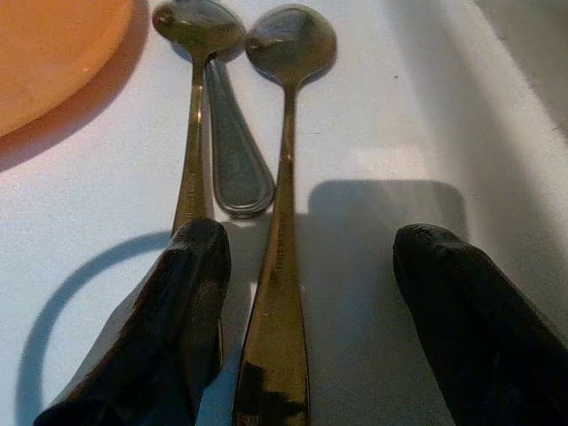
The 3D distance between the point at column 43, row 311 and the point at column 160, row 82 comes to 10 centimeters.
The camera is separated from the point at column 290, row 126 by 13 centimeters.
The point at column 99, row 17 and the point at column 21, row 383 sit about 14 centimeters from each other.
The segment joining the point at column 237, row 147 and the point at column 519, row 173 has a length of 9 centimeters.
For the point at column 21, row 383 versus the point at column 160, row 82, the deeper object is the point at column 160, row 82.
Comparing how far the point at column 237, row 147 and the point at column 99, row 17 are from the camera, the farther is the point at column 99, row 17.
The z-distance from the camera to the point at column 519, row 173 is 10 centimeters.
